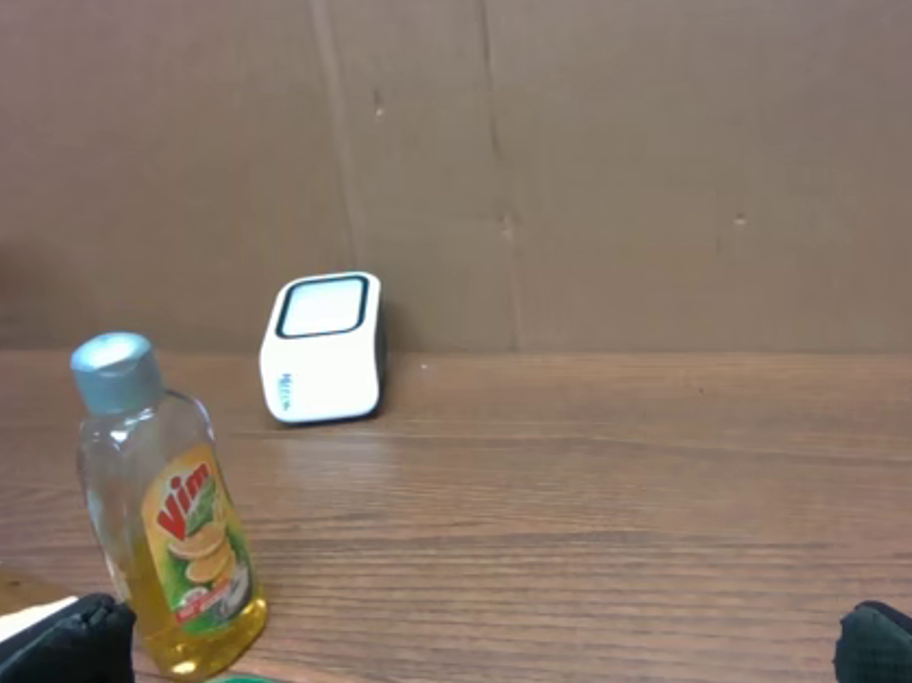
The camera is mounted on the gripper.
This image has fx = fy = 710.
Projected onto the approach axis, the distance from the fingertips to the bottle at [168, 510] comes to 18 cm.
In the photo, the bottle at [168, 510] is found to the left of the gripper.
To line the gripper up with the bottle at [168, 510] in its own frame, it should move 14 cm to the left and 11 cm down.
